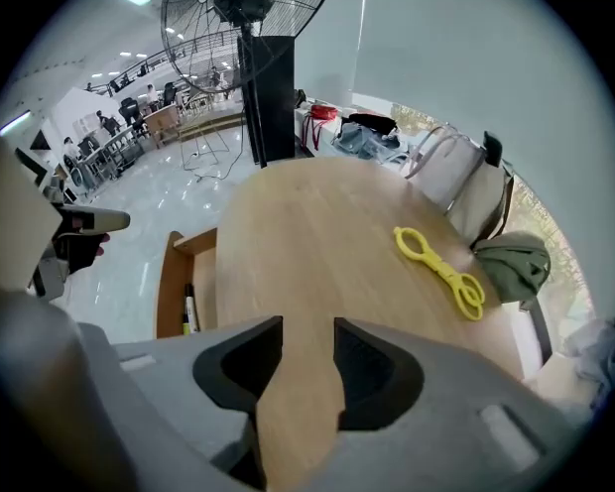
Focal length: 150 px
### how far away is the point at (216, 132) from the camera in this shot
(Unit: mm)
1965 mm.

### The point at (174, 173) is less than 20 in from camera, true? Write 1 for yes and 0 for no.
0

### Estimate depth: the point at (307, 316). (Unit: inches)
7 in.

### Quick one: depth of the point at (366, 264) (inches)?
9 in.

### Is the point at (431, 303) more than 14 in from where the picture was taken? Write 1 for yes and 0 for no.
0

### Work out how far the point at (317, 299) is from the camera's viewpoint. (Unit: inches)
7 in.

